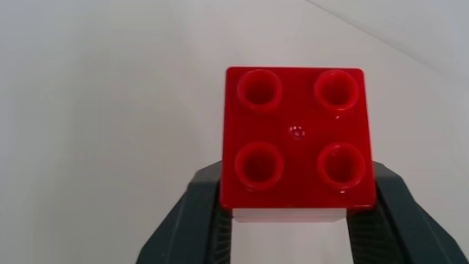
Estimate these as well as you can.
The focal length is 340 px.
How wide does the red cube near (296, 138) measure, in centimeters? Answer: My estimate is 3.1 centimeters.
